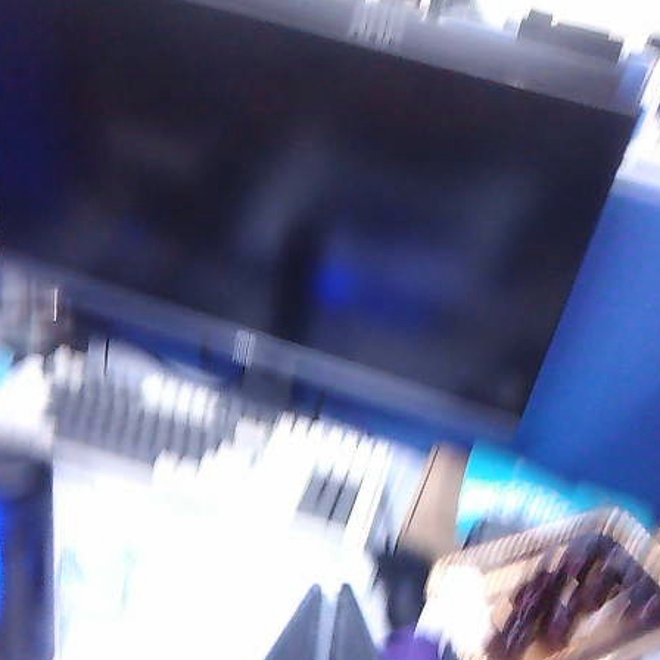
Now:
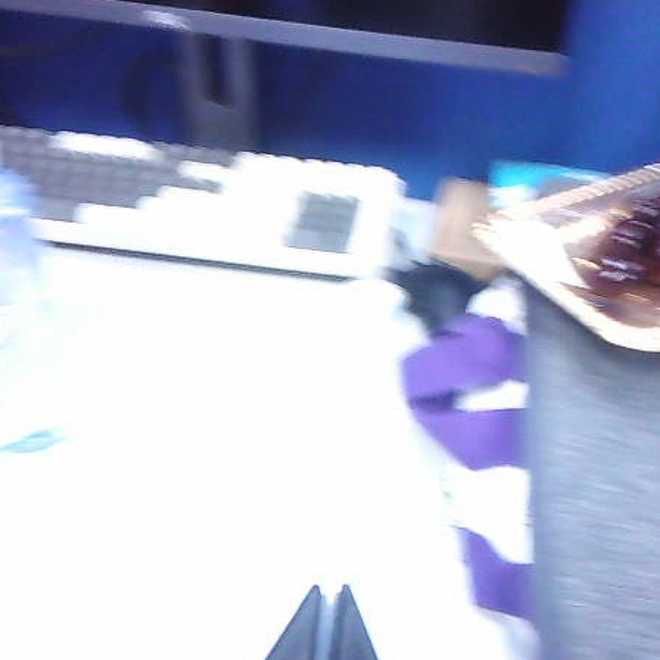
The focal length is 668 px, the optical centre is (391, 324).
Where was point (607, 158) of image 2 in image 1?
[558, 462]
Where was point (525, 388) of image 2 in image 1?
out of view
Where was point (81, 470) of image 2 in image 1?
out of view
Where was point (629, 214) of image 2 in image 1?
[538, 578]
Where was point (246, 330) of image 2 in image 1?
[256, 590]
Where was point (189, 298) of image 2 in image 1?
[219, 548]
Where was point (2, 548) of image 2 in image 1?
out of view
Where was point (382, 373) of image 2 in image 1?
hidden
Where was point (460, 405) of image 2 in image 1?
out of view
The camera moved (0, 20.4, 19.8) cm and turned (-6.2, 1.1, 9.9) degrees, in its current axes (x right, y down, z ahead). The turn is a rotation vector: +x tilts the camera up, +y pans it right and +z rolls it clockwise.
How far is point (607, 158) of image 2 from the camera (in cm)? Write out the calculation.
Match in image 1: (558, 462)
Lens distortion: small
Without the rotation = (558, 462) rotated by (6.2, -1.1, -9.9) degrees = (557, 359)
Disparity in y = 359 - 158 = 201 px
Pixels from centre = 359 - 324 = 35 px
Depth = (focal length * move down - pixels from centre * move ahead) / disparity = (668 * 20.4 - 35 * 19.8) / 201 = (13627.2 - 693) / 201 = 12934.2 / 201 = 64.3 cm
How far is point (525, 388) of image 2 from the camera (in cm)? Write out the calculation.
Match in image 1: out of view, so can't triangulate
Depth by eye ~ 34.4 cm
